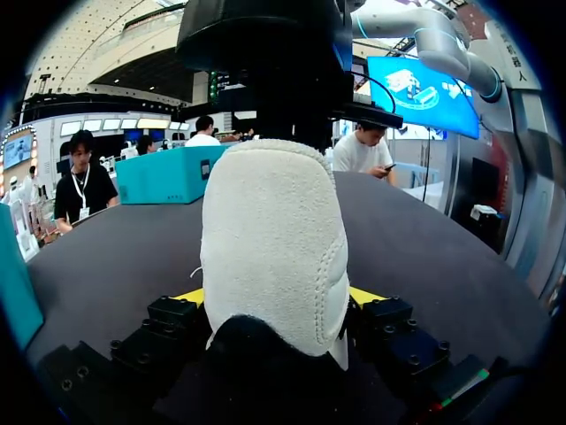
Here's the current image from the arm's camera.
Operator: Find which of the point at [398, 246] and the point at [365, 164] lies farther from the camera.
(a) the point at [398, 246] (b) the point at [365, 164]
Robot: b
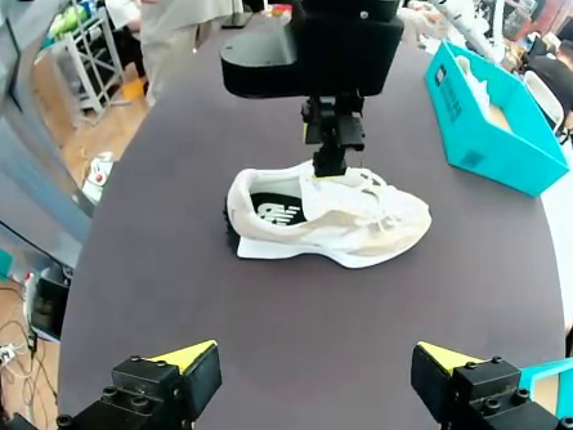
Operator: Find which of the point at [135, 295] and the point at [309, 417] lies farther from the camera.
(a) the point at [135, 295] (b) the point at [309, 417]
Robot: a
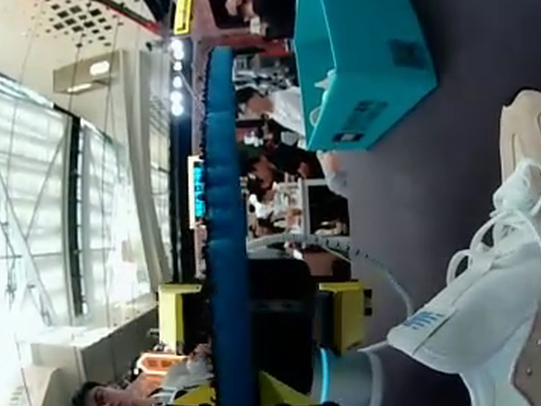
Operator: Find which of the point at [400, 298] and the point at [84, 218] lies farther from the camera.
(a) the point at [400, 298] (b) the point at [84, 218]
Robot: b
